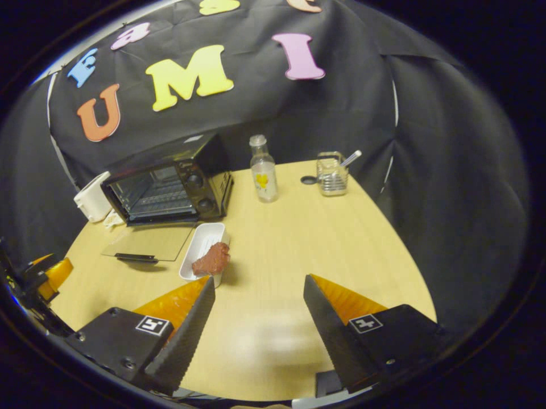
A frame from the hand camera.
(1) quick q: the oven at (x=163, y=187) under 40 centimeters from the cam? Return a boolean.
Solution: False
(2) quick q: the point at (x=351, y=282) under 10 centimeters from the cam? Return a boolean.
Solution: False
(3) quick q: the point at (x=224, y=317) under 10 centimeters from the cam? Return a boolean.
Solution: False
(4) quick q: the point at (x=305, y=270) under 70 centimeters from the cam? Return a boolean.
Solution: True
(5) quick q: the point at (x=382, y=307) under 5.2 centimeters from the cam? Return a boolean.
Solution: False
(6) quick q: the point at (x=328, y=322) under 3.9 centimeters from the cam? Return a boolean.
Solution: False
